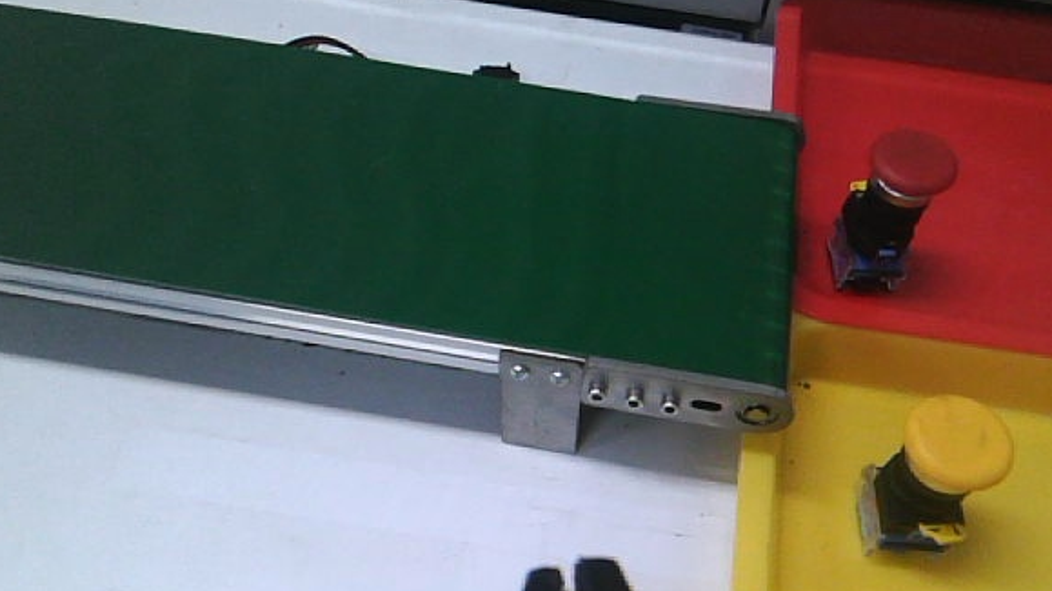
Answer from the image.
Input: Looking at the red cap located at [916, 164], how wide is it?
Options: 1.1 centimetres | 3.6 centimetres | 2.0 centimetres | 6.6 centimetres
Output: 3.6 centimetres
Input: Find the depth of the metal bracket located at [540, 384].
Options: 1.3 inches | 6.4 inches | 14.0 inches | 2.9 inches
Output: 14.0 inches
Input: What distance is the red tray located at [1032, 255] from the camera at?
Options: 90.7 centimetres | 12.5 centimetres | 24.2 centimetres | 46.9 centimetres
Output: 46.9 centimetres
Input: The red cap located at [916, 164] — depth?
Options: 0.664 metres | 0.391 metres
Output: 0.391 metres
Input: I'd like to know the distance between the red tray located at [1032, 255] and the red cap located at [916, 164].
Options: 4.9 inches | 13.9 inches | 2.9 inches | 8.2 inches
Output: 4.9 inches
